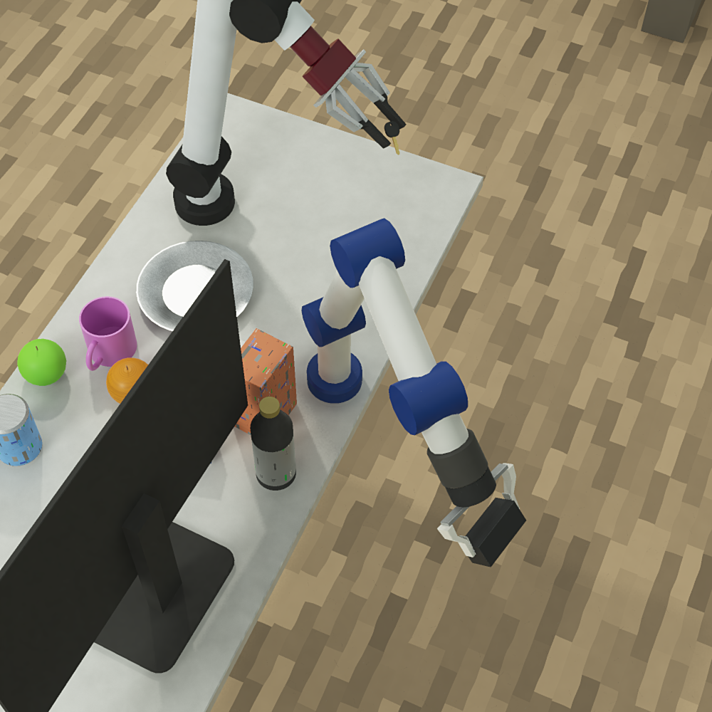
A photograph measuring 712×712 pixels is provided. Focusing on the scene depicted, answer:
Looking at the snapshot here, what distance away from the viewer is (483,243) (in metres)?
3.395

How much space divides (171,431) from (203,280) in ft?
1.934

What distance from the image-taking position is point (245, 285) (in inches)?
86.36

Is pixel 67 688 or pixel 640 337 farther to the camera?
pixel 640 337

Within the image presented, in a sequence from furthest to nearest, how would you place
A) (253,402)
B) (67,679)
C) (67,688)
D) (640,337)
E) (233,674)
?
(640,337) → (233,674) → (253,402) → (67,688) → (67,679)

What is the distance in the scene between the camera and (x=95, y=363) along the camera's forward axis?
2.085m

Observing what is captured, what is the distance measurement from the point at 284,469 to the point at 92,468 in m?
0.495

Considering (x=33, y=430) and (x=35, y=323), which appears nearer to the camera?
(x=33, y=430)

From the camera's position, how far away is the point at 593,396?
10.228 feet

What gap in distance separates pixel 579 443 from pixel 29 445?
151.3cm

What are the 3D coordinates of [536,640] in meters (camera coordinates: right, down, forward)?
(0.402, 0.634, 2.757)

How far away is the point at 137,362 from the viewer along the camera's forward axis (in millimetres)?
2035

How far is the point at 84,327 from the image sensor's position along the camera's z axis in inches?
82.36

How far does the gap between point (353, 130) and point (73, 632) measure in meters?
0.868

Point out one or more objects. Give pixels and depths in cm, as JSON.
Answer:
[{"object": "plate", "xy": [186, 278], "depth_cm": 221.6}, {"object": "monitor", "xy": [128, 521], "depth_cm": 164.0}]

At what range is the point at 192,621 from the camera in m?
1.847

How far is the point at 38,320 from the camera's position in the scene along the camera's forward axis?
324.0cm

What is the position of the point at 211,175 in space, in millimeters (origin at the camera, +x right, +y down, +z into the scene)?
(-256, -320, 2195)
